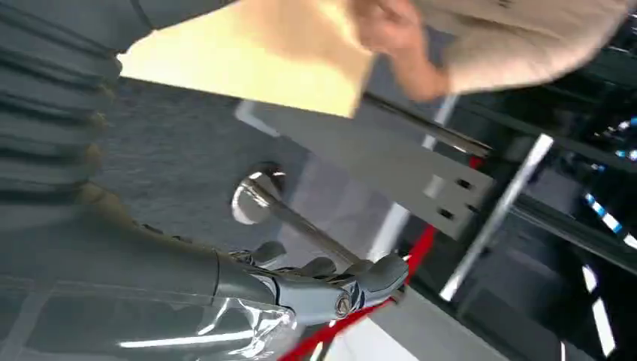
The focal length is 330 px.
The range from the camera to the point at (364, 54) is 54.9 cm.
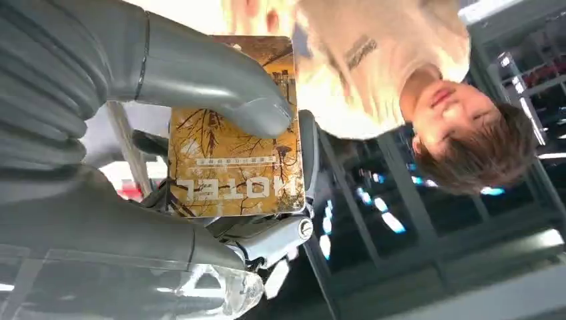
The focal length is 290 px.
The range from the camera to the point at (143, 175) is 125.6 cm.
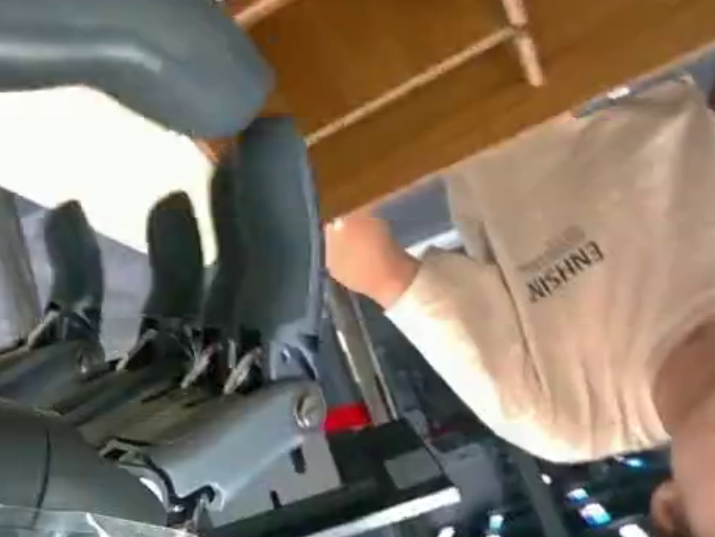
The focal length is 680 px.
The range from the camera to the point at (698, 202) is 72.2 cm.
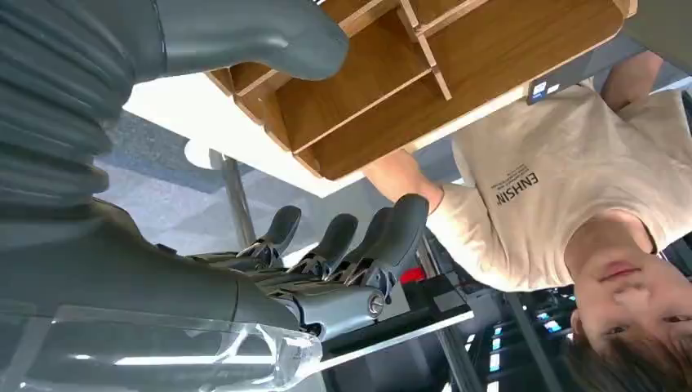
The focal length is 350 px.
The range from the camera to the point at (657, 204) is 60.4 cm.
